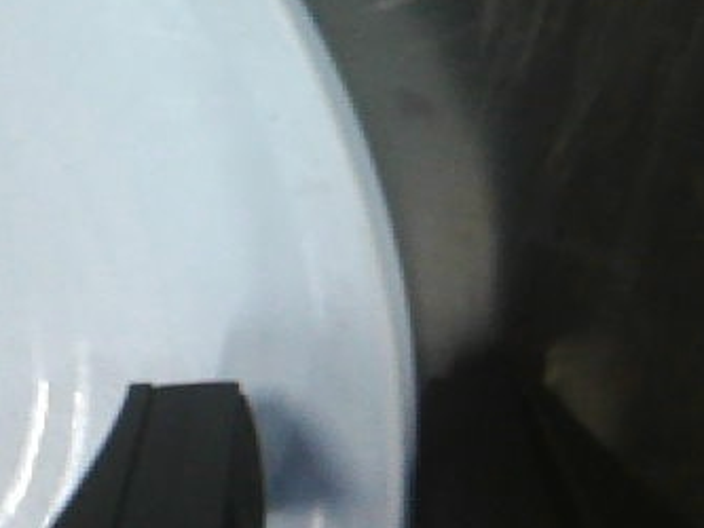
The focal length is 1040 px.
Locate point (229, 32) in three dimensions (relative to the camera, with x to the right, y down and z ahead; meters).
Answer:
(-0.014, -0.026, 0.117)

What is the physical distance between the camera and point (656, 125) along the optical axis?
0.410ft

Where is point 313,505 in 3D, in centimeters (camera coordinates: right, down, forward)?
(-0.5, 2.9, 12.7)

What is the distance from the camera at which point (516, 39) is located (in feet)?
0.419

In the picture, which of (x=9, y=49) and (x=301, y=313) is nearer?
(x=301, y=313)

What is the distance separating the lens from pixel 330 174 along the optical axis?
0.376 ft

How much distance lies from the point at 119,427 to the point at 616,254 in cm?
6.2

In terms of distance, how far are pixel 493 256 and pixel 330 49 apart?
0.112ft

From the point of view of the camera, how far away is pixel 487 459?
10.0cm

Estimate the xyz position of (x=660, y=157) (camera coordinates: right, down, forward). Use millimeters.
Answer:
(37, -13, 125)

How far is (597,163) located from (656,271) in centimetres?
1.5

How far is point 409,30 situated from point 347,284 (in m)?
0.036

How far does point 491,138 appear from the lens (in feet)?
0.428

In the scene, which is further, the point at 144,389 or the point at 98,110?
the point at 98,110

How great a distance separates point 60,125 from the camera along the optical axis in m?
0.149

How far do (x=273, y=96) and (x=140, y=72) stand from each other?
34mm

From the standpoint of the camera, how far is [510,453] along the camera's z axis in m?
0.099

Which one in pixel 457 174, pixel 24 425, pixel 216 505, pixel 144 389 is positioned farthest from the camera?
pixel 24 425

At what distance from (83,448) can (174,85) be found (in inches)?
2.10

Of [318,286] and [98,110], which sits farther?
[98,110]

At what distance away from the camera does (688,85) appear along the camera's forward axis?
0.404ft

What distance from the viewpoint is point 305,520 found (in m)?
0.131

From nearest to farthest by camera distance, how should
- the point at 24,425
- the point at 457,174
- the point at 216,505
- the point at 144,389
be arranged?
the point at 216,505 < the point at 144,389 < the point at 457,174 < the point at 24,425
